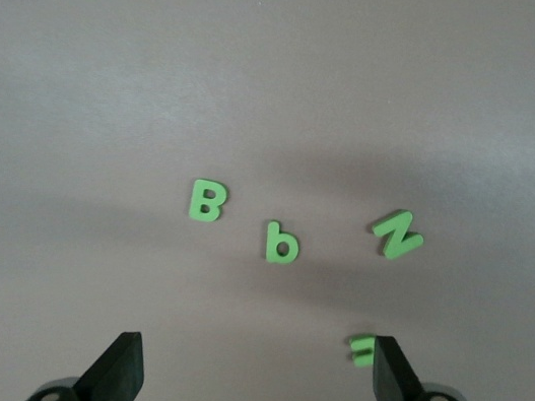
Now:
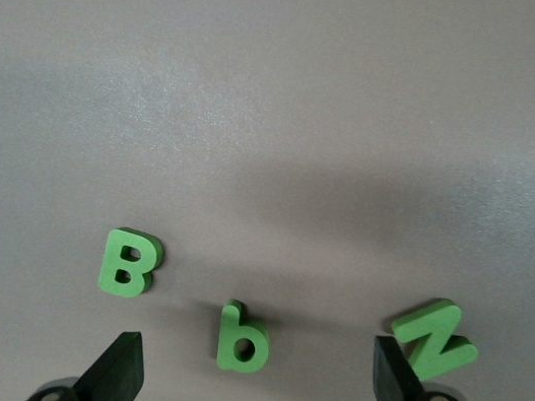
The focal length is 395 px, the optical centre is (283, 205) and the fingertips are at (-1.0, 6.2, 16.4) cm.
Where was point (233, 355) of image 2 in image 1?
[276, 252]
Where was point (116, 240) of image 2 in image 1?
[199, 185]
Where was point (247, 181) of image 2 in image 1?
[278, 151]
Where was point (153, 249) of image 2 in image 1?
[224, 190]
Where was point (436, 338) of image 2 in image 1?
[398, 232]
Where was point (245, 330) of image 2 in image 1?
[283, 236]
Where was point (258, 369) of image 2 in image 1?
[292, 260]
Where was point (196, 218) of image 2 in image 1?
[248, 171]
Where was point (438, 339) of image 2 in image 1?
[399, 233]
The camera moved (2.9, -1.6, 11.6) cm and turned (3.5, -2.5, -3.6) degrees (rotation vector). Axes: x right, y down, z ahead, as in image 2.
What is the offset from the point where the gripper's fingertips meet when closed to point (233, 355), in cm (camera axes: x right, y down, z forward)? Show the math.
Match in image 1: (276, 252)
Lens distortion: small
Without the rotation = (276, 252) rotated by (-3.5, 2.5, 3.6) degrees = (290, 277)
Shift in y = 277 - 355 = -78 px
Pixels from centre = 277 - 205 = 72 px
Depth = (focal length * move down - pixels from centre * move ahead) / shift = (395 * (-1.6) - 72 * 11.6) / (-78) = (-632 - 835.2) / (-78) = -1467.2 / (-78) = 18.8 cm
Right of the camera = (x - centre x) * depth / focal length = (233 - 283) * 18.8 / 395 = -2.4 cm
Down from the camera = (y - centre y) * depth / focal length = (355 - 205) * 18.8 / 395 = 7.1 cm
Offset = (right, down, depth) - fingertips = (-2.4, 7.1, 18.8) - (-1.0, 6.2, 16.4) = (-1.4, 0.9, 2.4) cm
If I closed now, would that point be between the fingertips? no
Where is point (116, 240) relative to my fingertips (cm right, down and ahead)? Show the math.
Match in image 1: (199, 185)
Lens distortion: small
Without the rotation = (199, 185) rotated by (-3.5, 2.5, 3.6) degrees = (218, 205)
Shift in x = 218 - 116 = 102 px
Pixels from centre = 218 - 283 = -65 px
Depth = (focal length * move right - pixels from centre * move ahead) / shift = (395 * 2.9 - (-65) * 11.6) / 102 = (1145.5 - (-754)) / 102 = 1899.5 / 102 = 18.6 cm
Right of the camera = (x - centre x) * depth / focal length = (116 - 283) * 18.6 / 395 = -7.9 cm
Down from the camera = (y - centre y) * depth / focal length = (240 - 205) * 18.6 / 395 = 1.6 cm
Offset = (right, down, depth) - fingertips = (-7.9, 1.6, 18.6) - (-1.0, 6.2, 16.4) = (-6.9, -4.6, 2.2) cm
If I closed now, would that point be between the fingertips? no
